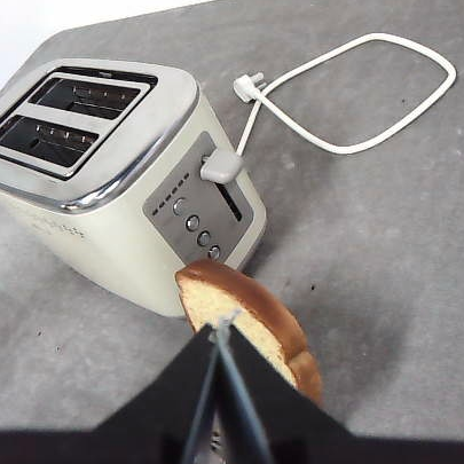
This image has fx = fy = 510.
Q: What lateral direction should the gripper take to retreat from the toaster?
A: right
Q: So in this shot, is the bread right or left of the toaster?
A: right
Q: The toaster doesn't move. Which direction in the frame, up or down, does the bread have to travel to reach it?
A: up
